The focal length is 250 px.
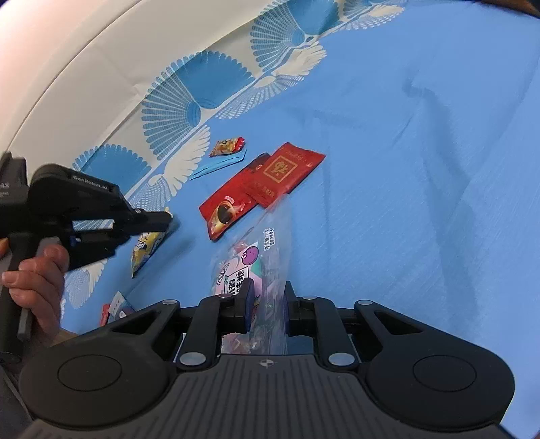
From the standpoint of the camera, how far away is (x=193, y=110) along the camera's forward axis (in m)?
0.476

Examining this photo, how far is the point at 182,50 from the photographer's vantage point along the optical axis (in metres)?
0.410

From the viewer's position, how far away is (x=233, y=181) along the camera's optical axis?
0.298m

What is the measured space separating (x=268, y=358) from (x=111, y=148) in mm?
557

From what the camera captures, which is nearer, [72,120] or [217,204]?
[217,204]

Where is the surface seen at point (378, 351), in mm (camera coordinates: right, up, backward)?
(32, -36, -61)

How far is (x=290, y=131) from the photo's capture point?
0.296 meters

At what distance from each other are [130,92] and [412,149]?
1.698 ft

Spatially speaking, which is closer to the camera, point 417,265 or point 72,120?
point 417,265

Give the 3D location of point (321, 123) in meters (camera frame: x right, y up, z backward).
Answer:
(0.061, 0.118, -0.270)

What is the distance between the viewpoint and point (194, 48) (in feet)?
1.359

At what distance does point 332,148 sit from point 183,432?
0.249 m

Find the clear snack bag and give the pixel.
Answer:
(251,267)

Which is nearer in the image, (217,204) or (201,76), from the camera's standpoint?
(217,204)

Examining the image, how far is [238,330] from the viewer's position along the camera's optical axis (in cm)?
9.1

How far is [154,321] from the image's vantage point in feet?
0.259

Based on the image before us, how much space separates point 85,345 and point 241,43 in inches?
22.45

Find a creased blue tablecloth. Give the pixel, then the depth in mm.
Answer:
(405,169), 178 mm

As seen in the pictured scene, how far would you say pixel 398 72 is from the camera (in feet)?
0.795
